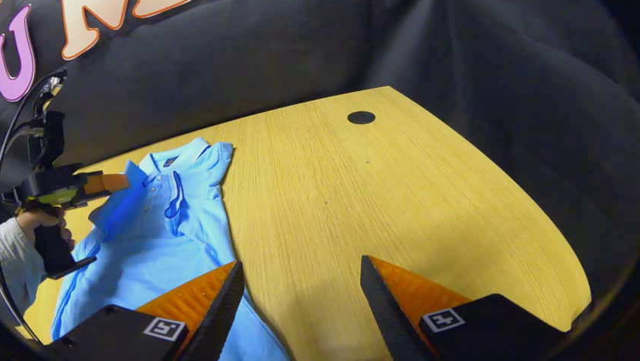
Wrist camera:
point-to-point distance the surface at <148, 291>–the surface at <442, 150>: 46.4 centimeters
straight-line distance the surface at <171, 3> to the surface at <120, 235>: 50.5 centimeters
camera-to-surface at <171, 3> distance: 28.4 centimeters
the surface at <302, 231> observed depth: 26.9 centimeters
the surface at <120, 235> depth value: 26.8 centimeters
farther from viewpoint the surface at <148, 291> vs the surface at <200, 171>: The surface at <200, 171>
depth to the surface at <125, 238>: 26.5 centimeters
